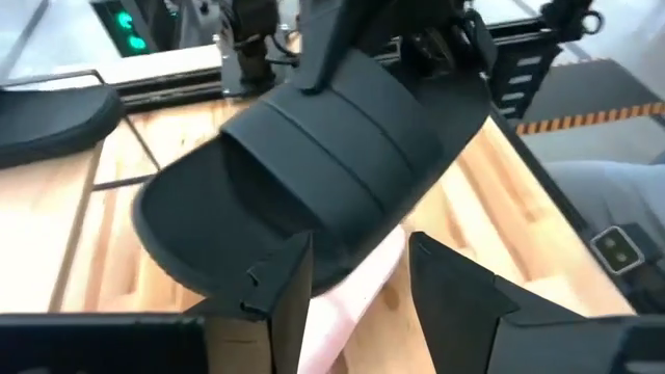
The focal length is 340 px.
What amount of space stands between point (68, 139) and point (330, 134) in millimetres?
297

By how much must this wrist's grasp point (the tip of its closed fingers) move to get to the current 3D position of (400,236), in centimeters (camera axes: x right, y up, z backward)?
(6.7, -3.5, -28.3)

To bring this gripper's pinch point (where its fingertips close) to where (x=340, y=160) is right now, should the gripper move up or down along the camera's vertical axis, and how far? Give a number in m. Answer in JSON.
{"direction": "up", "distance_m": 0.031}

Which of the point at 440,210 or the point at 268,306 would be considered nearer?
the point at 268,306

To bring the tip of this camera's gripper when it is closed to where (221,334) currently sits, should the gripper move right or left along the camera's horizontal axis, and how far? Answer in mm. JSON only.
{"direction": "left", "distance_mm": 24}

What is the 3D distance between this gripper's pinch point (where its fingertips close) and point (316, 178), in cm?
3.8

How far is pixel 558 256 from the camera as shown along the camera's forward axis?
1.336ft

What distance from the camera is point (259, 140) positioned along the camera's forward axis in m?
0.136

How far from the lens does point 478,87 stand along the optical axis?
0.575ft

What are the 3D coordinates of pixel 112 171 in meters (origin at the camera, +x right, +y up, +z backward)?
(-0.340, 0.027, -0.511)

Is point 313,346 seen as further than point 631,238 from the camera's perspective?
No

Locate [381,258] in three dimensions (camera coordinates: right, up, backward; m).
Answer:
(0.053, -0.077, -0.379)

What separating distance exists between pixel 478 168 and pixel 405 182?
1.301 ft

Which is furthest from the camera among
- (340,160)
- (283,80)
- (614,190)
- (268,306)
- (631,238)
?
(614,190)

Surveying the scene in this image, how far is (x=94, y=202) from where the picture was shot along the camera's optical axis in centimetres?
47.9

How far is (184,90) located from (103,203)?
0.240 m

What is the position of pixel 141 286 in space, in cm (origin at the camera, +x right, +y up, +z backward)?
(-23.2, -11.6, -40.1)

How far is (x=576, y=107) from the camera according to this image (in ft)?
6.133

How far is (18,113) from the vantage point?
1.048 ft

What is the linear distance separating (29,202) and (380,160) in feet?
1.089

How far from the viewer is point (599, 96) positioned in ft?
6.317

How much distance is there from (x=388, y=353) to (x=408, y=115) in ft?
0.954

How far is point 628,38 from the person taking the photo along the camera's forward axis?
7.499 feet

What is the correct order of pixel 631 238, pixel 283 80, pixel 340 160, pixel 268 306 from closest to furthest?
1. pixel 268 306
2. pixel 340 160
3. pixel 631 238
4. pixel 283 80

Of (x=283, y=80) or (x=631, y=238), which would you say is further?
(x=283, y=80)

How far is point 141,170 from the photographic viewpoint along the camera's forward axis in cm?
51.1

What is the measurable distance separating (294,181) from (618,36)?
3.114 metres
